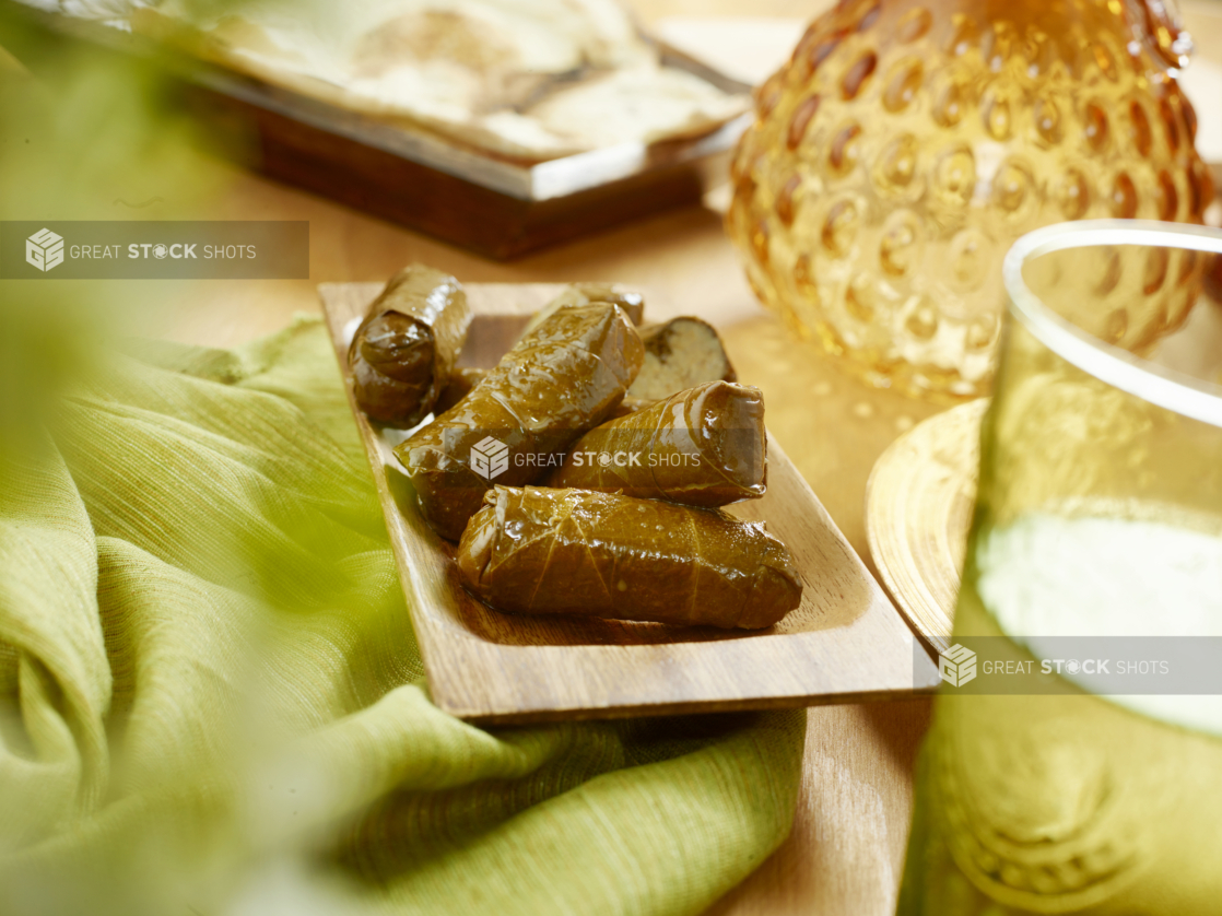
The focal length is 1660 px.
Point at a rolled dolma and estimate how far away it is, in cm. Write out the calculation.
Pixel: (623, 560)
Edges: (462, 540), (799, 582)
Apparent span = sqrt((799 - 462)**2 + (582 - 540)**2) = 340 px
Actual span ~ 8.0 cm
Depth = focal length * actual span / apparent span = 1660 * 8.0 / 340 = 39.1 cm
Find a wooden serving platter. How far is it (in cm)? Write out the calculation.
Pixel: (618, 649)
Edges: (378, 493), (930, 689)
Apparent span = sqrt((930 - 378)**2 + (689 - 493)**2) = 586 px
Actual span ~ 13.0 cm
Depth = focal length * actual span / apparent span = 1660 * 13.0 / 586 = 36.8 cm
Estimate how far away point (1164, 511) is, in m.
0.28
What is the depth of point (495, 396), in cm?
43.2
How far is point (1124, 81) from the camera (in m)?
0.50
